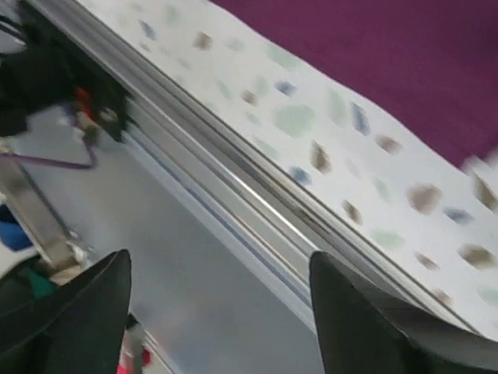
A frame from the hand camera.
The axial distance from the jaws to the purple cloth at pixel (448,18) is 0.09 m.
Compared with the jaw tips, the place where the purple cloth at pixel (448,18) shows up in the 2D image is higher.
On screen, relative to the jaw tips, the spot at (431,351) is lower.
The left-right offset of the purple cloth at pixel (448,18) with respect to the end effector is 0.09 m right.
